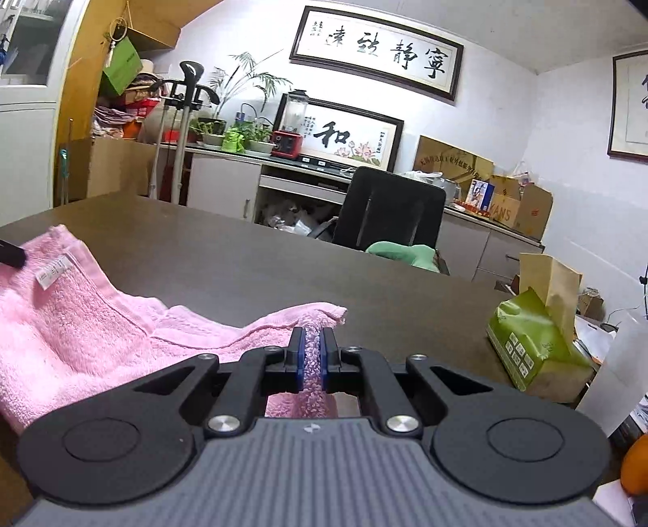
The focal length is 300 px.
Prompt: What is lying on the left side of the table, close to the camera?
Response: It is a pink towel with a small white label.

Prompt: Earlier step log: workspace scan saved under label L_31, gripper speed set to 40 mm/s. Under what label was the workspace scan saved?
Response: The workspace scan was saved under label L_31.

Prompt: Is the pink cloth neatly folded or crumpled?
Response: It is crumpled and loosely spread out.

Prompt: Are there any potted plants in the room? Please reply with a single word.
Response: Yes

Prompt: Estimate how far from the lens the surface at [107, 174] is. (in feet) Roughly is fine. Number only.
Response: 4

